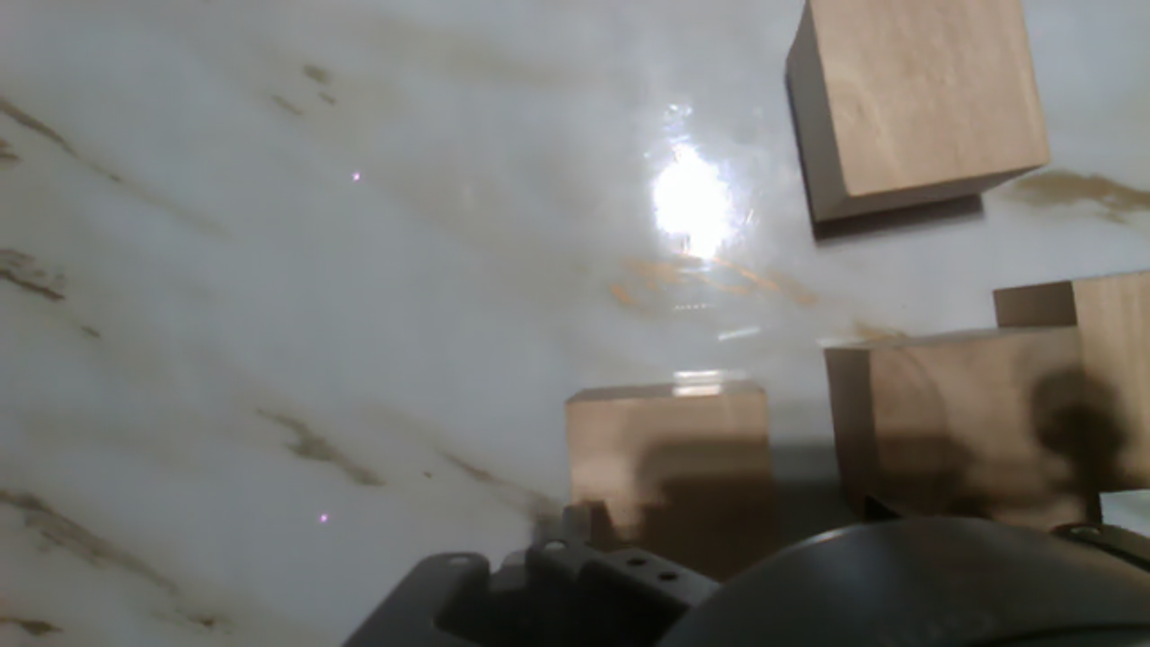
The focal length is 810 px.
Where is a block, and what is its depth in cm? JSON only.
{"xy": [920, 124], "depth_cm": 23.1}
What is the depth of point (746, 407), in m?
0.238
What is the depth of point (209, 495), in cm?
31.9
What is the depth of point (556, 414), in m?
0.303
